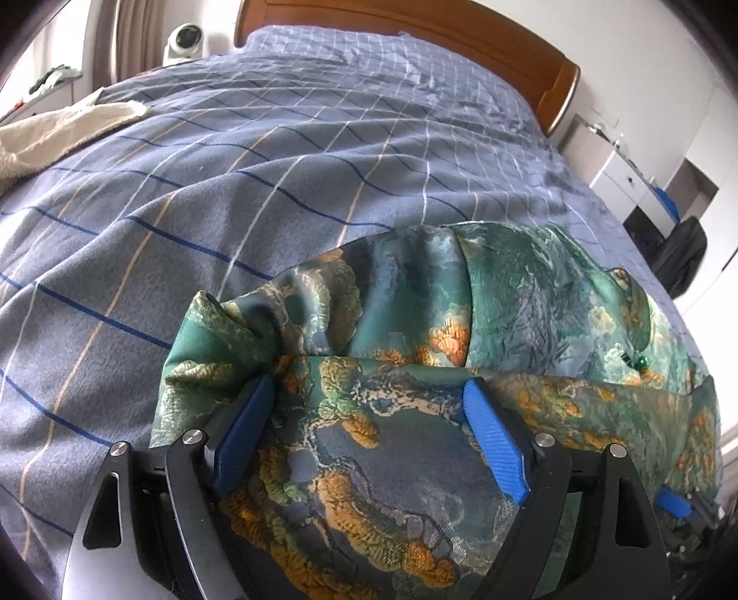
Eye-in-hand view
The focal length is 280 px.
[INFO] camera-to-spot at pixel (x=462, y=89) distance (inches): 32.0
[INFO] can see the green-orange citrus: nope
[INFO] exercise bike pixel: not in this picture
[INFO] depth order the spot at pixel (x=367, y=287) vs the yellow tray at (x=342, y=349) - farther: not in the image
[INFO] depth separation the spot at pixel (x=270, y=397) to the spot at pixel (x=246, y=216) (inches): 1.6
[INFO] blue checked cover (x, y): (x=276, y=161)
